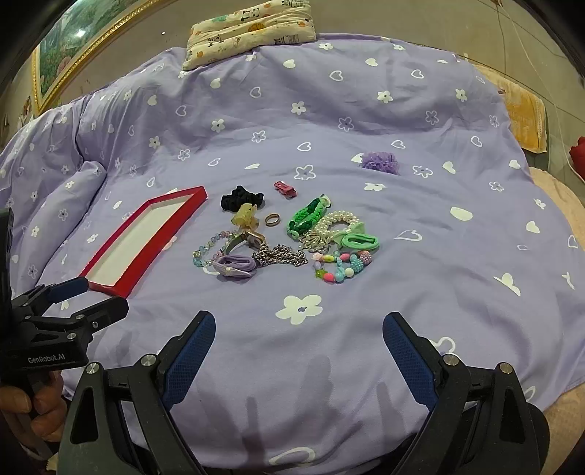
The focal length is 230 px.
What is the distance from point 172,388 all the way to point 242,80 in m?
0.738

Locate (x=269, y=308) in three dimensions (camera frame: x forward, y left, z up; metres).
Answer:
(0.205, 0.026, -0.055)

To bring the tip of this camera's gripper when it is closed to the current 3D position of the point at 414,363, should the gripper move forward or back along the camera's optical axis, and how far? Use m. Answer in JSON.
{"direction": "back", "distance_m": 0.056}

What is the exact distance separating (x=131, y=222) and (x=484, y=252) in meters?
0.689

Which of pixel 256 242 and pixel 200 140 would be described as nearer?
pixel 256 242

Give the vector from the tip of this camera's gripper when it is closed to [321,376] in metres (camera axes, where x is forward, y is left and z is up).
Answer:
(0.022, -0.018, -0.059)

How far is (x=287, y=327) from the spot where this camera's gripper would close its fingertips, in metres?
0.061

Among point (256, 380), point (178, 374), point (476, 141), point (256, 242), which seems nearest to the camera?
point (178, 374)

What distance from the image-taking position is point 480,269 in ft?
0.617

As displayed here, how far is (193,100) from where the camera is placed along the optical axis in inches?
20.84

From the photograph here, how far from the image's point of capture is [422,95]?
1.413ft

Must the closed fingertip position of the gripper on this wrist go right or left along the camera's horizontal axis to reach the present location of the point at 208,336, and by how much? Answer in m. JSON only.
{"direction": "left", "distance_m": 0.045}

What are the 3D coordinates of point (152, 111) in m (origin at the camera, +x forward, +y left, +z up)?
(0.521, 0.476, 0.457)

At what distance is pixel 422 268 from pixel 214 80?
0.734 metres

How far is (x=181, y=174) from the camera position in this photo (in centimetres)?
55.8

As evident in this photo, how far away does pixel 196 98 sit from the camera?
530 millimetres

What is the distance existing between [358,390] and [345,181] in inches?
13.29

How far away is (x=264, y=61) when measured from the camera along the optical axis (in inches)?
19.55

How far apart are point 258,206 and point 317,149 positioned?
0.243m

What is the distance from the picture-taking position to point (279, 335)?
0.178m

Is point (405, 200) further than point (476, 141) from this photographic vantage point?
No

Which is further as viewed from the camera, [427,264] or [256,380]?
[427,264]

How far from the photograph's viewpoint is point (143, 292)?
10.04 inches

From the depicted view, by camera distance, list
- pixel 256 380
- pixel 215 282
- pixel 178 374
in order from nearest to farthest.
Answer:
1. pixel 178 374
2. pixel 256 380
3. pixel 215 282

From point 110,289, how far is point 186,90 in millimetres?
622

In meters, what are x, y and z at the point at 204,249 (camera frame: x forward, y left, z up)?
(0.307, 0.135, 0.001)

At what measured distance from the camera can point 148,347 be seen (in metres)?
0.177
